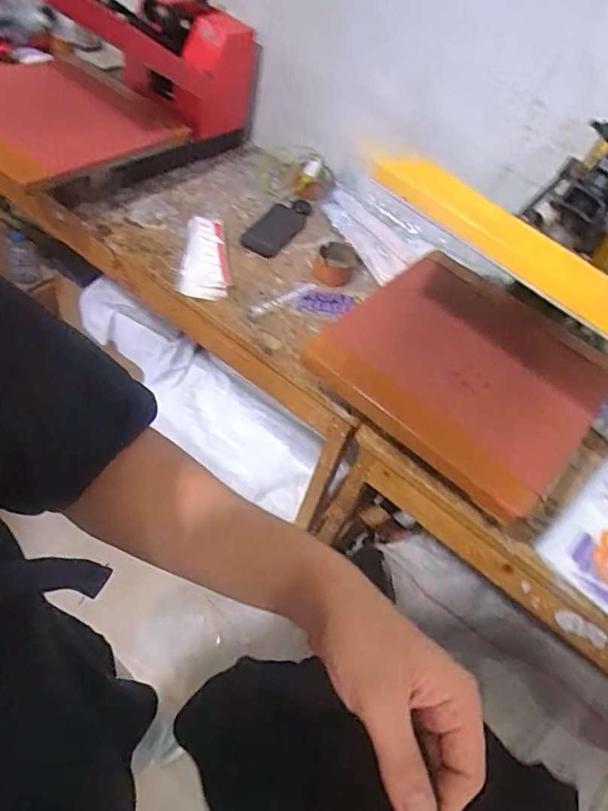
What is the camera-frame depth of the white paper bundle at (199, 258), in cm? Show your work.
Edge pixels: (214, 219), (197, 299)
Actual size across the line of sight ~ 15.4 cm
Apparent size = sqrt((214 - 197)**2 + (299 - 219)**2) = 82 px
Focal length ~ 570 px
Distance = focal length * actual size / apparent size = 570 * 15.4 / 82 = 107.0 cm
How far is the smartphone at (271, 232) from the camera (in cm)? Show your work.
Edge pixels: (250, 251), (304, 201)
Actual size across the line of sight ~ 15.3 cm
Apparent size = sqrt((304 - 250)**2 + (251 - 201)**2) = 74 px
Distance = focal length * actual size / apparent size = 570 * 15.3 / 74 = 117.9 cm
